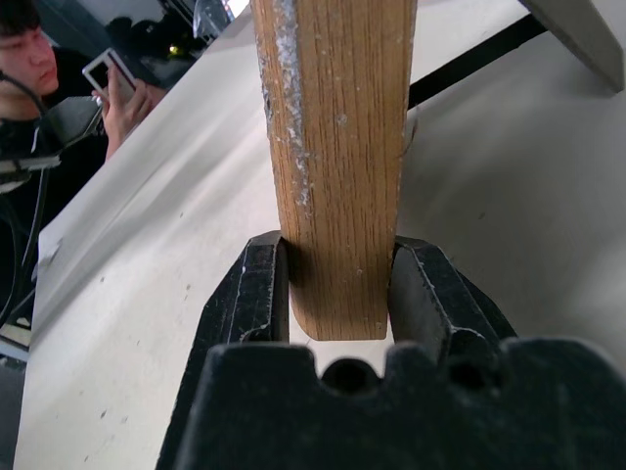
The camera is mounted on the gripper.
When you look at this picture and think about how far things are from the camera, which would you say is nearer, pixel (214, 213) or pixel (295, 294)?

pixel (295, 294)

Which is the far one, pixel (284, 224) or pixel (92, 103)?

pixel (92, 103)

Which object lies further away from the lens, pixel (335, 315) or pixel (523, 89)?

pixel (523, 89)

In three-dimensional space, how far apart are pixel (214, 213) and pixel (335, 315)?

16.9 cm

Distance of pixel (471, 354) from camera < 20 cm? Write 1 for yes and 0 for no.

1

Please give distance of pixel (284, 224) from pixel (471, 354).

5.0 cm

